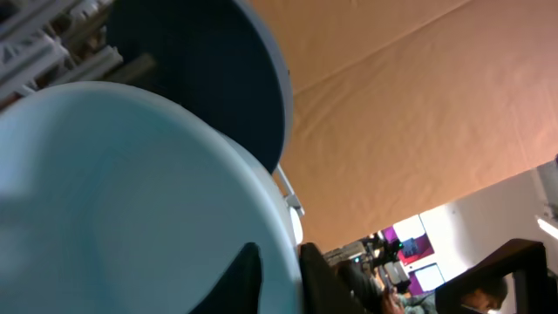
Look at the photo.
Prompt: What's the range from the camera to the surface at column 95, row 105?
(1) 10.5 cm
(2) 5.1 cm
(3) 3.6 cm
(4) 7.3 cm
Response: 1

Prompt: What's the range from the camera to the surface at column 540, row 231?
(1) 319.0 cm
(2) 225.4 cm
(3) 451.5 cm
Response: 1

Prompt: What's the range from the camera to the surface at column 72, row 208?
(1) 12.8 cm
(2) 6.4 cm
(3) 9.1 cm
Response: 1

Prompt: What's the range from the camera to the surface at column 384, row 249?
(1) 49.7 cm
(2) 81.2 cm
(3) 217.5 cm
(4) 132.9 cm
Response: 3

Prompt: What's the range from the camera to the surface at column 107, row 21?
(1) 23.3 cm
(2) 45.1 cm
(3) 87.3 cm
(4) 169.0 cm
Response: 1

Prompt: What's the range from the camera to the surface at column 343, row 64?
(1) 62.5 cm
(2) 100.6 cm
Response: 1

